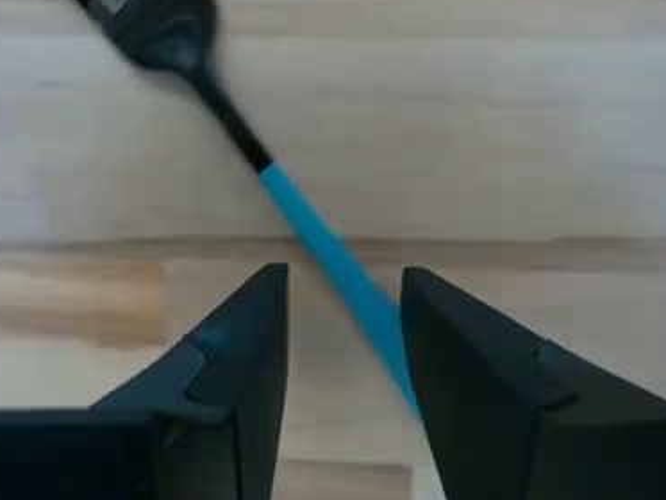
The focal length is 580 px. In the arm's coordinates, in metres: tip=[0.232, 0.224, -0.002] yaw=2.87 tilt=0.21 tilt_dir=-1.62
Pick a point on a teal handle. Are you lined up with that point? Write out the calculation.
Teal handle: at (306, 227)
Spot straight below the gripper: (345, 282)
Offset right in the picture ≈ -0.008 m
Offset up in the picture ≈ 0.011 m
Picture right, in the arm's axes = (cos(yaw), sin(yaw)) = (cos(2.87), sin(2.87)) = (-0.963, 0.268)
Picture up, in the arm's axes = (-sin(yaw), cos(yaw)) = (-0.268, -0.963)
Move = offset right × picture right + offset up × picture up = -0.008 × (-0.963, 0.268) + 0.011 × (-0.268, -0.963) = (0.005, -0.013) m
Goal = tip + move = (0.232, 0.224) + (0.005, -0.013) = (0.237, 0.211) m
Distance to move = √(0.005² + (-0.013)²) = 0.014 m
Lined up (within 0.02 m)? 0.014 < 0.02, so yes
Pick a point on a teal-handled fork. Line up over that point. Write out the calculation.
Teal-handled fork: at (225, 113)
Spot straight below the gripper: (345, 282)
Offset right in the picture ≈ -0.023 m
Offset up in the picture ≈ 0.033 m
Picture right, in the arm's axes = (cos(yaw), sin(yaw)) = (cos(2.87), sin(2.87)) = (-0.963, 0.268)
Picture up, in the arm's axes = (-sin(yaw), cos(yaw)) = (-0.268, -0.963)
Move = offset right × picture right + offset up × picture up = -0.023 × (-0.963, 0.268) + 0.033 × (-0.268, -0.963) = (0.013, -0.038) m
Goal = tip + move = (0.232, 0.224) + (0.013, -0.038) = (0.245, 0.186) m
Distance to move = √(0.013² + (-0.038)²) = 0.040 m
Already lined up (within 0.02 m)? 0.040 ≥ 0.02, so no
